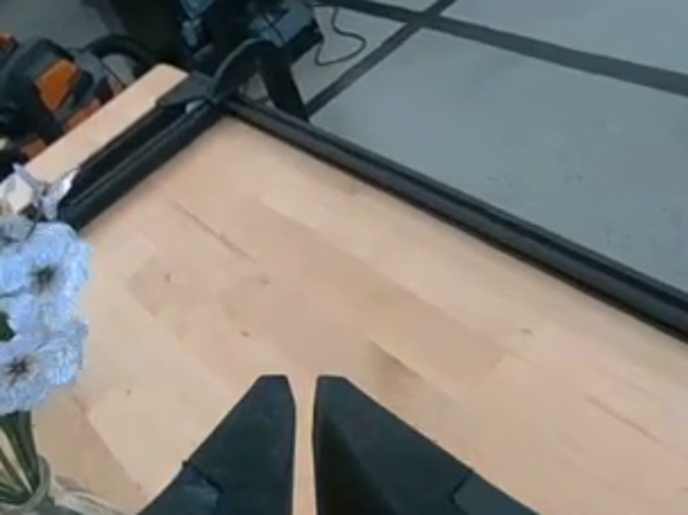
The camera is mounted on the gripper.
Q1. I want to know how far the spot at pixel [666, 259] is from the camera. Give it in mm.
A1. The camera is 1479 millimetres from the spot at pixel [666, 259].

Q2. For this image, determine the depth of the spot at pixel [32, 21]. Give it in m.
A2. Maybe 3.420 metres.

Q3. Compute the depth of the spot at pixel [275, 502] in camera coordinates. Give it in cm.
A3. Close to 6.6 centimetres.

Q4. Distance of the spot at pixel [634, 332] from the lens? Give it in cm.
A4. About 46.6 centimetres from the camera.

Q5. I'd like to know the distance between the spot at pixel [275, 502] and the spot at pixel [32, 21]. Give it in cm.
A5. Just about 386.6 centimetres.

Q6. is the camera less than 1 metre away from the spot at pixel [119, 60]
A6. No

